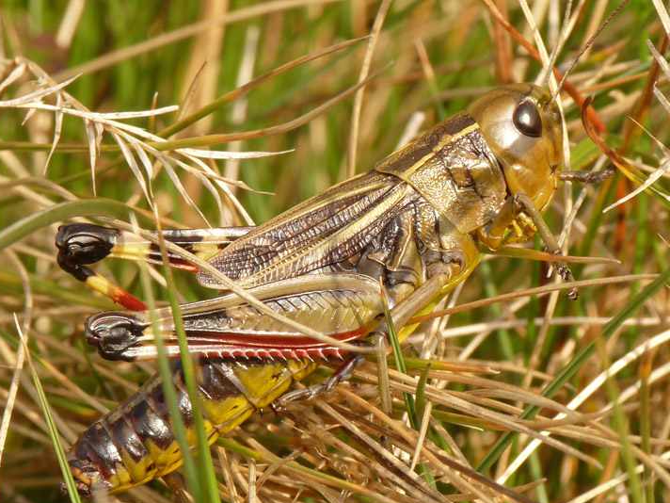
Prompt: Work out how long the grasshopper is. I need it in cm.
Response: 3.7

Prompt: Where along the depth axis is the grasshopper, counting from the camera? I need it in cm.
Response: 6.6

